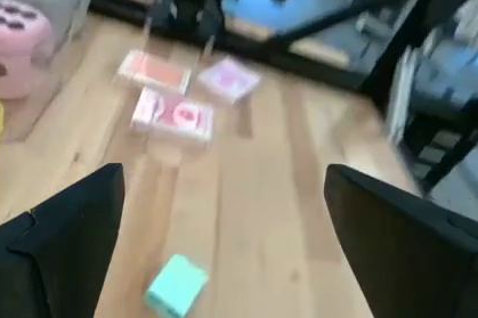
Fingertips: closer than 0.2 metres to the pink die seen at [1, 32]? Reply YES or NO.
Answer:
NO.
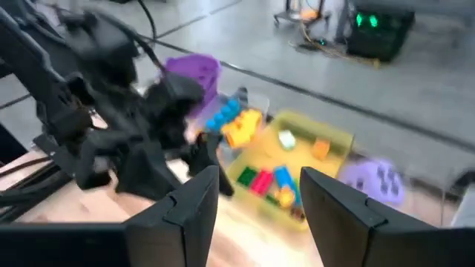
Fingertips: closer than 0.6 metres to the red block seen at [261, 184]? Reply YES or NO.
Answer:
YES.
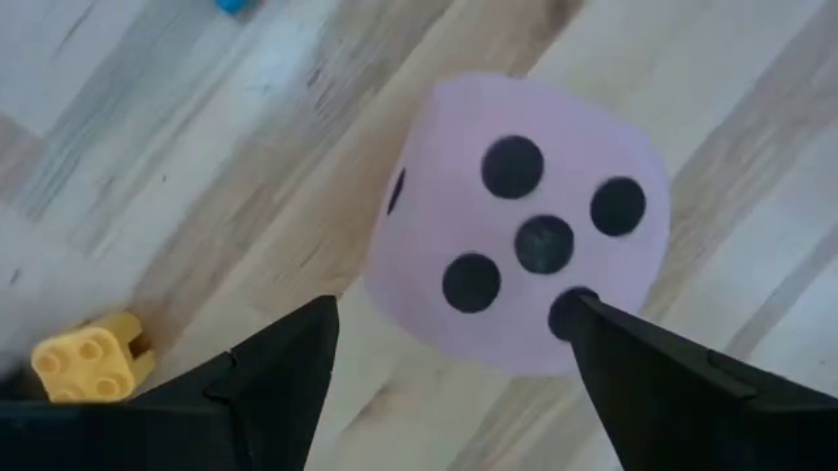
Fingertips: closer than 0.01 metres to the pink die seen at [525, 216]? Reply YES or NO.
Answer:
NO.
